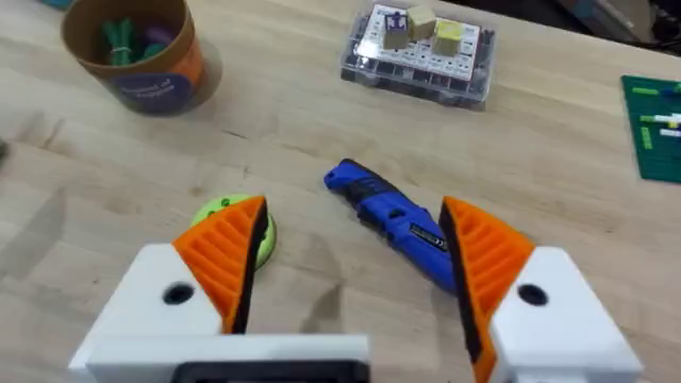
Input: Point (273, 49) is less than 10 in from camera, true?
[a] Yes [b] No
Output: [b] No
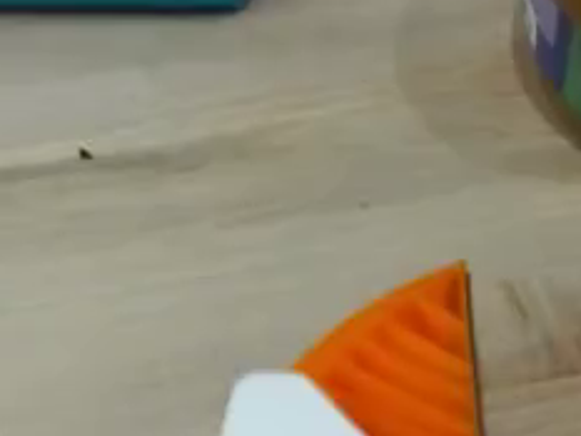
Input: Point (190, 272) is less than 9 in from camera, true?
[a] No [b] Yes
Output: [a] No
